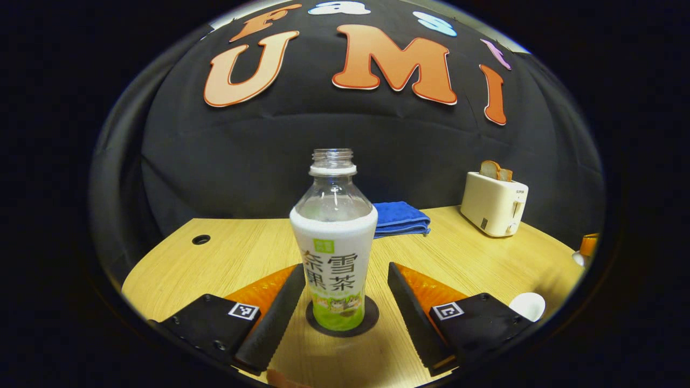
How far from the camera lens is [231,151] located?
37.8 centimetres

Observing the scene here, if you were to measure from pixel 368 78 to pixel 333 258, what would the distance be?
456 millimetres

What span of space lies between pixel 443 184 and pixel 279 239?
50.8 cm

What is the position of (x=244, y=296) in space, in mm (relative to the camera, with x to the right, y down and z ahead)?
(-67, 75, 83)

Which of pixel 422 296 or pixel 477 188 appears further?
pixel 477 188

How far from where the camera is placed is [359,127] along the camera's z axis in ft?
1.297

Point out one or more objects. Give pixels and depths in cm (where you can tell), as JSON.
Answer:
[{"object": "dark round coaster", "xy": [372, 318], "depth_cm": 15.4}, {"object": "cream toaster", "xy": [495, 203]}, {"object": "folded blue towel", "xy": [401, 218], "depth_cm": 39.4}]

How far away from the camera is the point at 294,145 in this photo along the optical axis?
400 mm

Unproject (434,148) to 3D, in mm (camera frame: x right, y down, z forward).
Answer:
(256, -161, 428)

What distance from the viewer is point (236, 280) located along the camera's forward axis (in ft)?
0.701

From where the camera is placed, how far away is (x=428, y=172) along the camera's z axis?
46.2 centimetres

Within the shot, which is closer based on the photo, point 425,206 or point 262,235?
point 262,235

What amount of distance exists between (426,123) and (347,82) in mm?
243

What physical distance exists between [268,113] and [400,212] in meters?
0.447

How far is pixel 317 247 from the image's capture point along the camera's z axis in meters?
0.096

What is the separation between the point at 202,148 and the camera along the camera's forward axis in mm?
352

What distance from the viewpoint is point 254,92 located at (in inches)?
12.70
